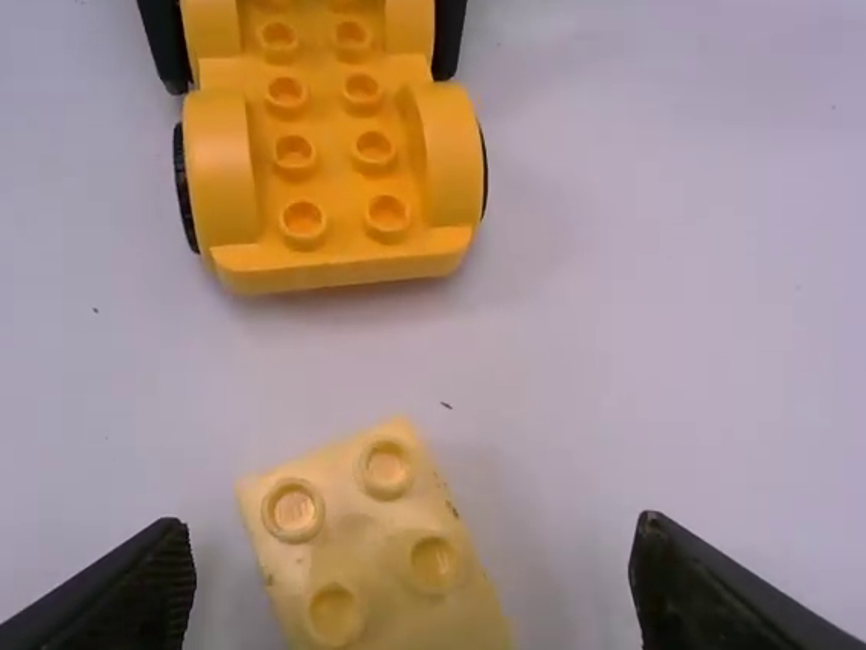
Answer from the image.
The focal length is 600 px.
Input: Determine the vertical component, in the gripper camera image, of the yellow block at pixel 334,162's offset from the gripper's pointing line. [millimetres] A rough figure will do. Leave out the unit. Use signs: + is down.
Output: -50
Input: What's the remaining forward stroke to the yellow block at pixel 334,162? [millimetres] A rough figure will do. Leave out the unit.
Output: 54
